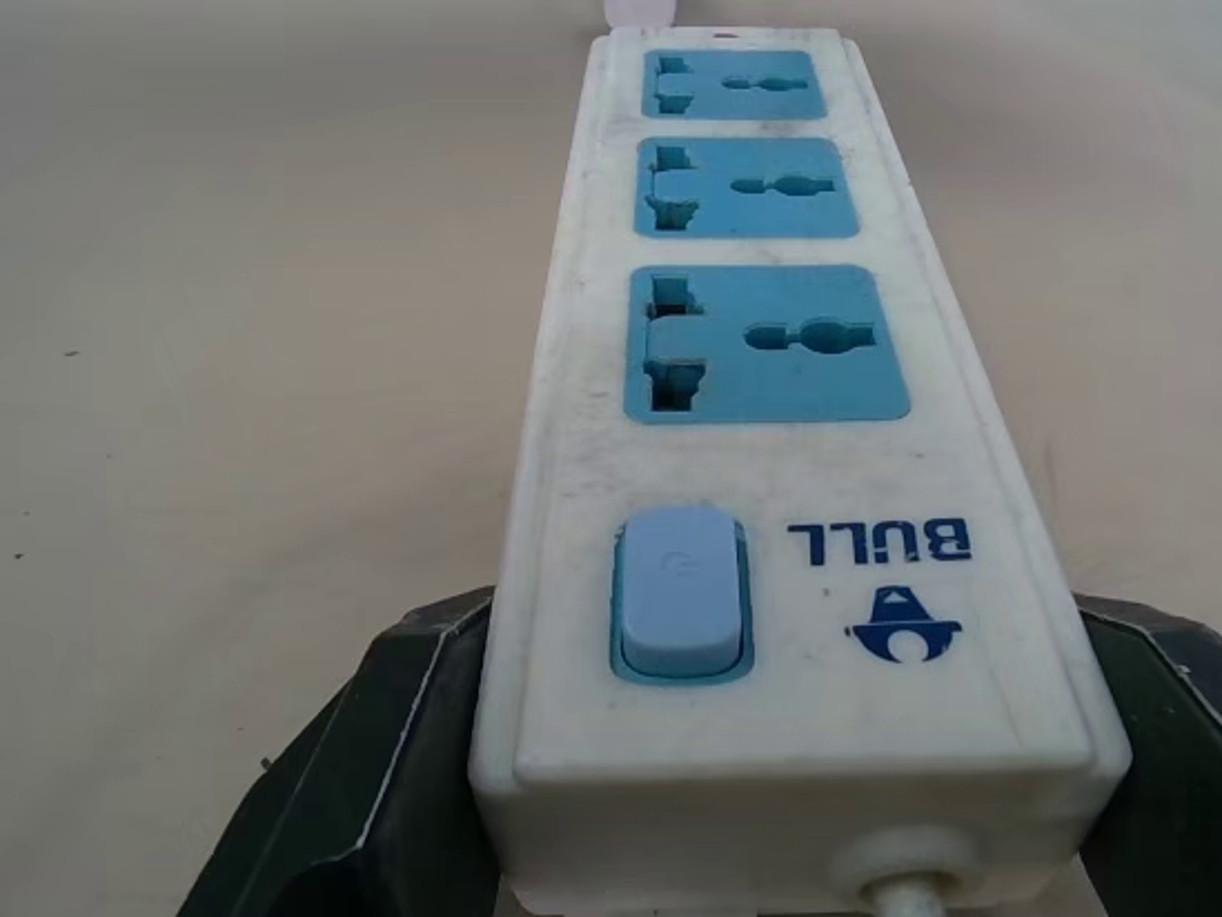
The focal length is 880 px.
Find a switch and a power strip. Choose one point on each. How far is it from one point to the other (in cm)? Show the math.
Switch: pixel (680, 573), depth ≈ 7.7 cm
Power strip: pixel (793, 677), depth ≈ 7.3 cm
Offset in the image plane ≈ 1.3 cm
Depth offset = 7.7 − 7.3 = 0.4 cm
Straight-line distance = √(offset in the image plane² + depth offset²) = √(1.3² + 0.4²) = 1.4 cm
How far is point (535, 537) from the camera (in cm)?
8.5
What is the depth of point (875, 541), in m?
0.084
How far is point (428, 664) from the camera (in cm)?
7.3
